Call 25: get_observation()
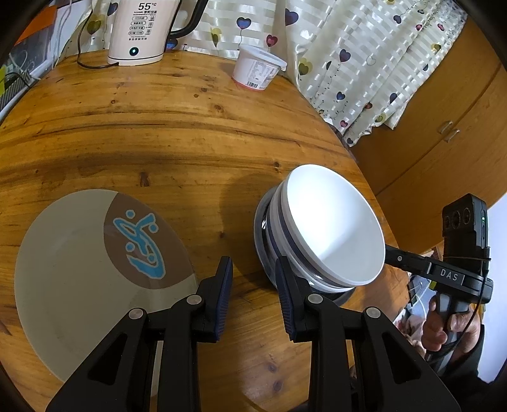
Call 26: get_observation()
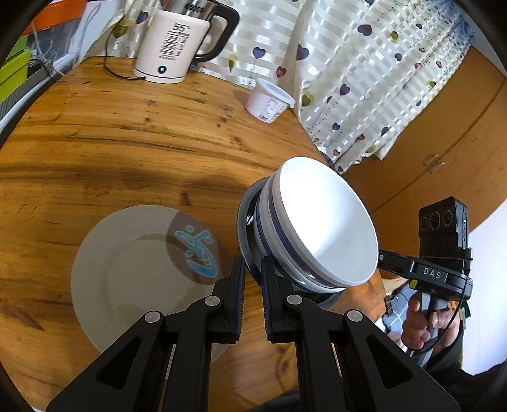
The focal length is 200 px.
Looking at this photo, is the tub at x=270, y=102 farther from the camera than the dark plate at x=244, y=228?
yes
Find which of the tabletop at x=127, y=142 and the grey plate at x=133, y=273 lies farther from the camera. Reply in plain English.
The farther one is the tabletop.
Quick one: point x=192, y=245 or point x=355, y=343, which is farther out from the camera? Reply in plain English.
point x=192, y=245
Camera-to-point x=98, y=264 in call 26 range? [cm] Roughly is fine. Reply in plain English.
That's 12 cm.
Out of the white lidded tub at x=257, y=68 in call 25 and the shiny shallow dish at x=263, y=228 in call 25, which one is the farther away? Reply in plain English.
the white lidded tub
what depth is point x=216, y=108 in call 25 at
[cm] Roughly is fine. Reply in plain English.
Roughly 28 cm from the viewpoint.
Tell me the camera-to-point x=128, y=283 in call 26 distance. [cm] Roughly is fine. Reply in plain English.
It's roughly 13 cm from the lens.
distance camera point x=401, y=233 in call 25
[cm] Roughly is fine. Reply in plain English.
I'd say 79 cm.
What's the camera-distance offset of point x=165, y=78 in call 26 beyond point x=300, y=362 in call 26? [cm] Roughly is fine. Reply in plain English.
29 cm, approximately.
